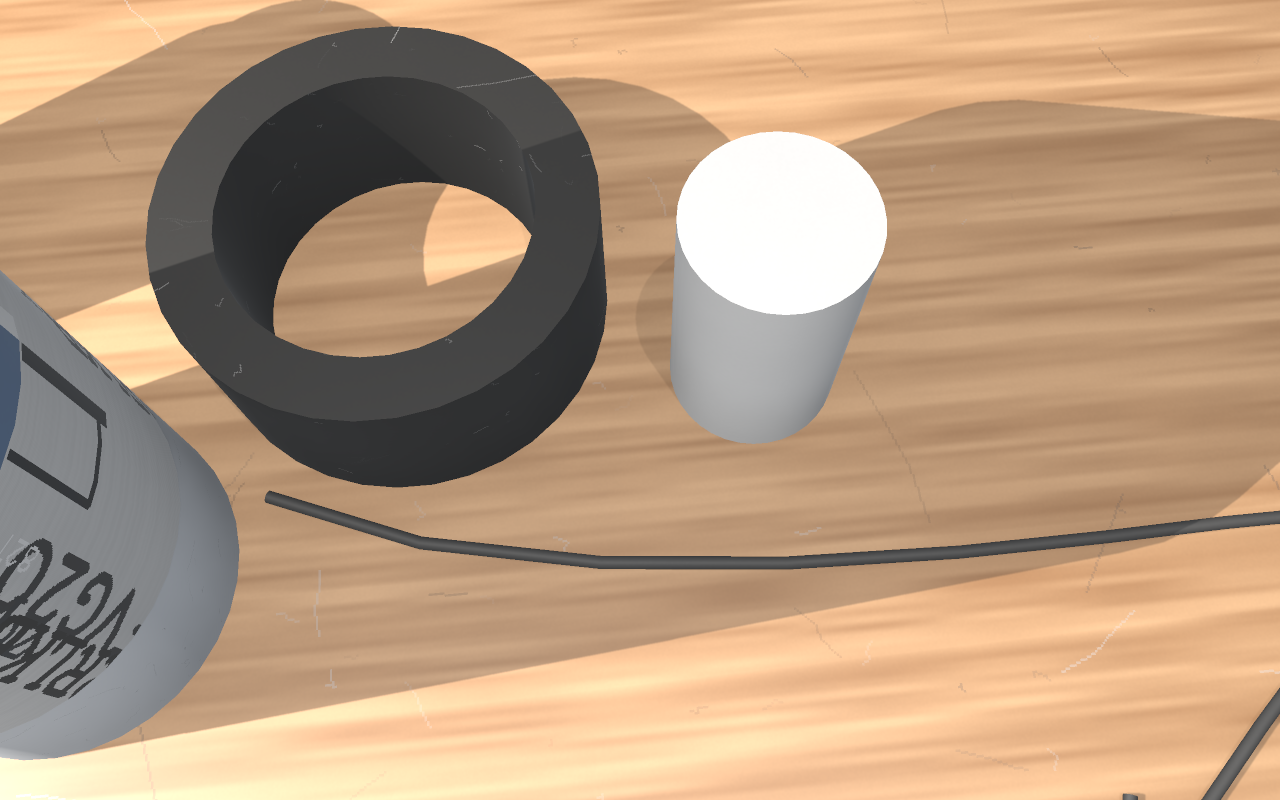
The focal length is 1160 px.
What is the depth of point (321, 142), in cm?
30.3
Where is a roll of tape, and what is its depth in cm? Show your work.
Location: (342, 150)
Edges: (240, 75), (551, 422)
Span in the image = sqrt((551 - 240)^2 + (422 - 75)^2) = 466 px
Real span ≈ 11.5 cm
Depth = focal length * real span / span in the image = 1160 * 11.5 / 466 = 28.6 cm
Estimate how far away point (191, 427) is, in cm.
30.5
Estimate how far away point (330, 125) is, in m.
0.300
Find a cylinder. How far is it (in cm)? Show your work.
Location: (769, 281)
Edges: (675, 252), (856, 321)
Span in the image = sqrt((856 - 675)^2 + (321 - 252)^2) = 194 px
Real span ≈ 4.2 cm
Depth = focal length * real span / span in the image = 1160 * 4.2 / 194 = 25.1 cm
